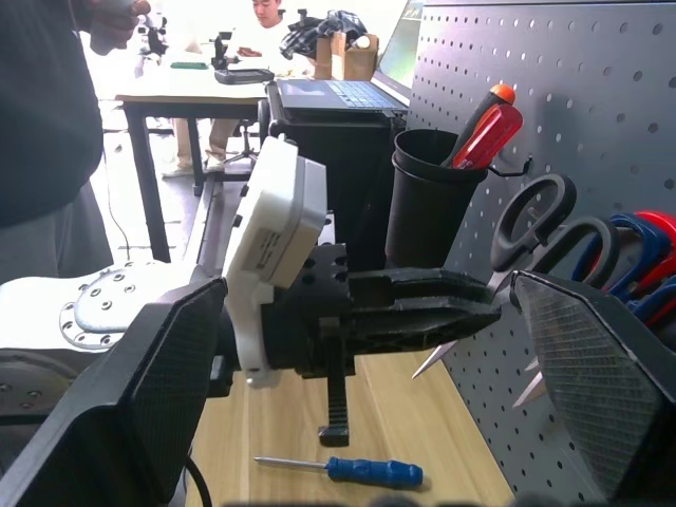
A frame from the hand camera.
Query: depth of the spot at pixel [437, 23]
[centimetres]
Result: 52.6
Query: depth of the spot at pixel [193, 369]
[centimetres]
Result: 8.5
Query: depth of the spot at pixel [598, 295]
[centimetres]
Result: 8.1
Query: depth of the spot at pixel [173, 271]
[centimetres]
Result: 20.7
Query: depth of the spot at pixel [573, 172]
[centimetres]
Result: 31.0
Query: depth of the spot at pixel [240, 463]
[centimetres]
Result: 40.1
